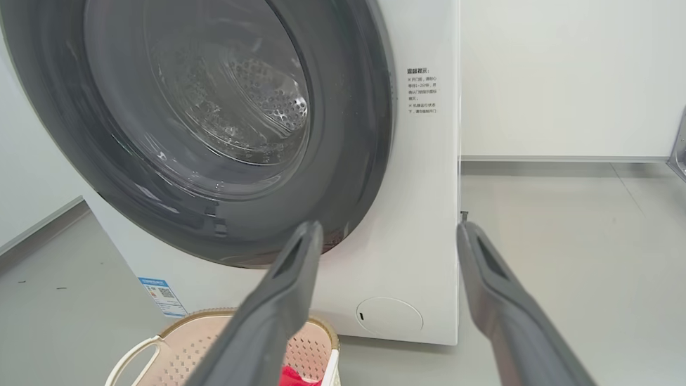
Given the wheeled panel stand at (684, 143) and the door at (207, 109), return the one closer to the camera.
Answer: the door
How far off is the surface at (651, 202) from whoever took this picture? [m]
Answer: 0.770 m
Say the depth of the surface at (185, 113). [m]
Answer: 0.475 m
How far from the camera would you say the surface at (667, 0) is? [m]
Answer: 0.643 m
What's the distance to the surface at (452, 90) from the camera position? [m]
Answer: 0.318 m
does the camera sit more than 0.4 m from the surface at (94, 210)
Reply YES or NO.
Answer: YES
How far is the surface at (396, 34) from me, looking through this camera? [m]
Answer: 0.305 m
